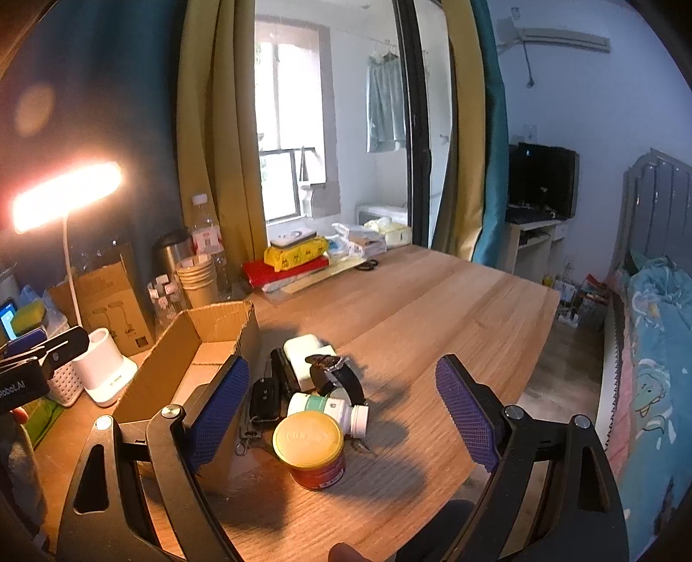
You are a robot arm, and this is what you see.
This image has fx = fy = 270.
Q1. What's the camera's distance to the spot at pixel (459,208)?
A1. 109.0 cm

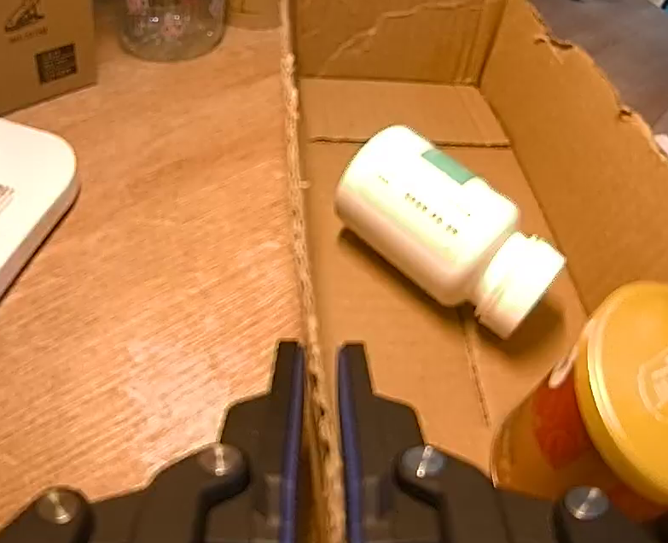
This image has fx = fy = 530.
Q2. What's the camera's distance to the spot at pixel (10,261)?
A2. 15.7 cm

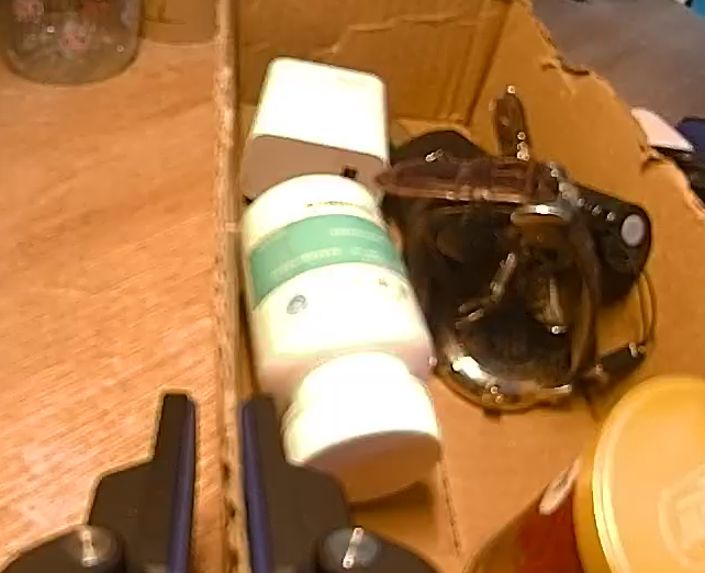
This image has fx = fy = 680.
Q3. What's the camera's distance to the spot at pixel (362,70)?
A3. 27.4 cm

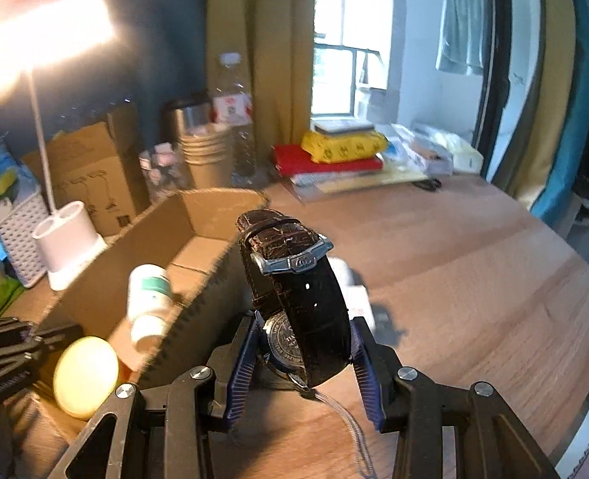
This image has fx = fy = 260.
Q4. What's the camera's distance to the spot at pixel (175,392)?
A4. 6.5 cm

